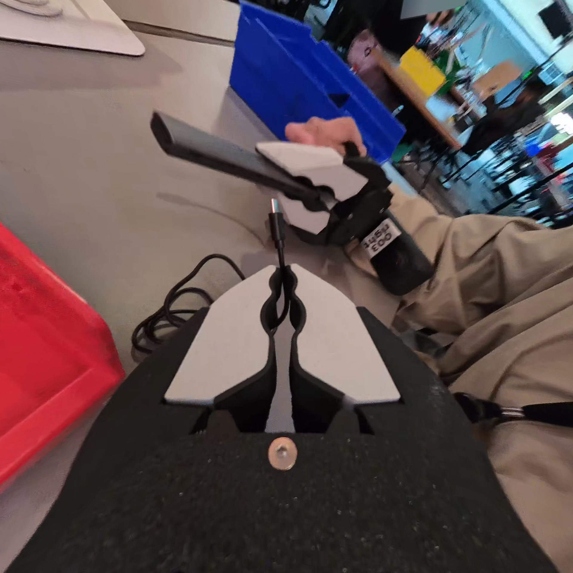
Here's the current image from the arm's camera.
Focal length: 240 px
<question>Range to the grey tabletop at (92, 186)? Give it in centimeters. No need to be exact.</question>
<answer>22 cm</answer>
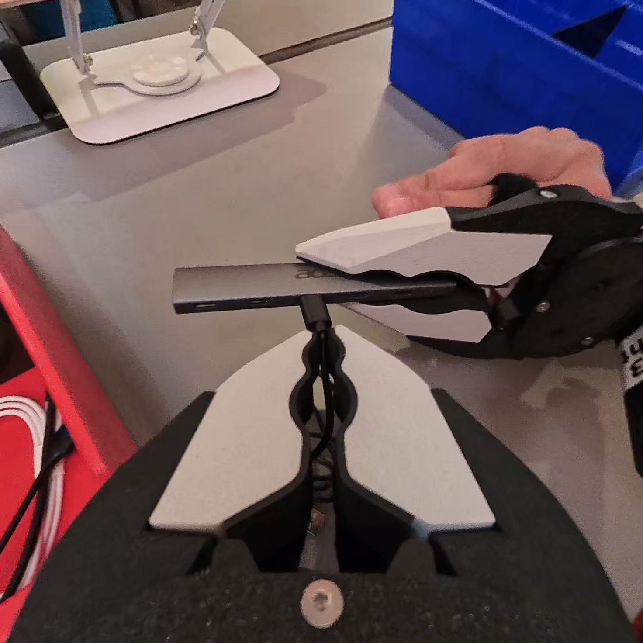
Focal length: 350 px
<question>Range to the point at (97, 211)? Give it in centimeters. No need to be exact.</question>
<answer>32 cm</answer>
